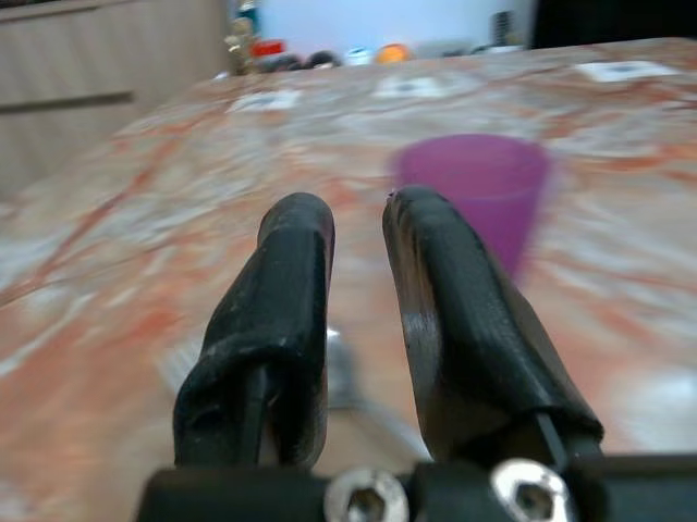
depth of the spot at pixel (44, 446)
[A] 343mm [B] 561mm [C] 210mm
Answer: C
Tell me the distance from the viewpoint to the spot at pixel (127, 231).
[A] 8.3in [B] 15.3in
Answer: B
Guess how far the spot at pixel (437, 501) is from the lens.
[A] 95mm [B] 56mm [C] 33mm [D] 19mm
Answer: B
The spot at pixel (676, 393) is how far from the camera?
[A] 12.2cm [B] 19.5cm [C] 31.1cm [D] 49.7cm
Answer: B
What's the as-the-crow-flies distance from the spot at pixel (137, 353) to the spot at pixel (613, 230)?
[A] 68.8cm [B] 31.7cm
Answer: B
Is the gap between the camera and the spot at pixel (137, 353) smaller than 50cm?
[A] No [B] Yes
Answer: B
